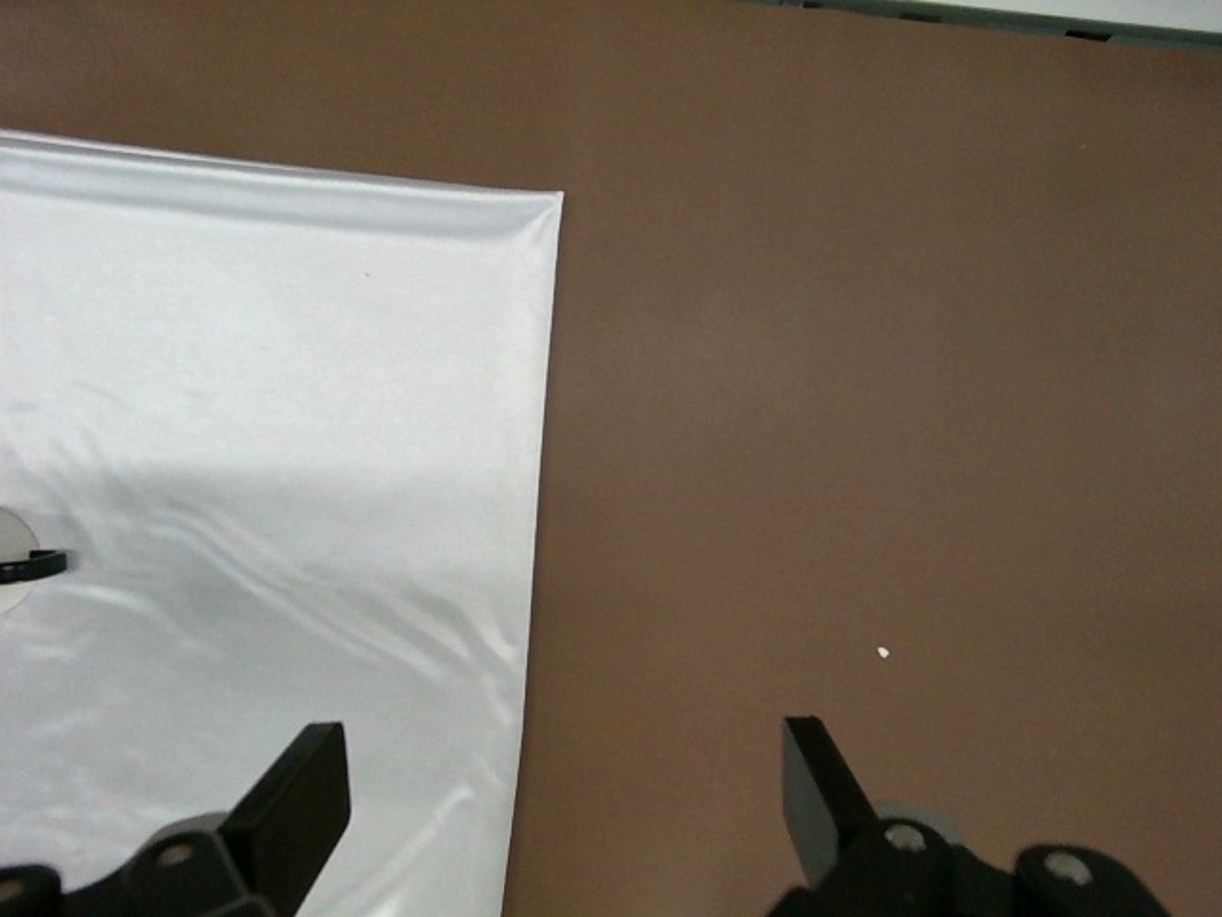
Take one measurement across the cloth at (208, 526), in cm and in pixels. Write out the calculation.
True span ≈ 40.9 cm
Endpoints: (16, 512), (532, 551)
Span in the image = √((532 - 16)² + (551 - 512)²) = 517 px
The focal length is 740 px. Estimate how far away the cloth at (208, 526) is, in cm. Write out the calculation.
Depth = focal length · true span / span in the image = 740 · 40.9 / 517 = 58.5 cm
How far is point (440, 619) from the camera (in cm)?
60.3
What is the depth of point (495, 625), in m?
0.606
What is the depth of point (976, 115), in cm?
60.9
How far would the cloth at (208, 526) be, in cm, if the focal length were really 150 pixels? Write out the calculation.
Depth = focal length · true span / span in the image = 150 · 40.9 / 517 = 11.9 cm
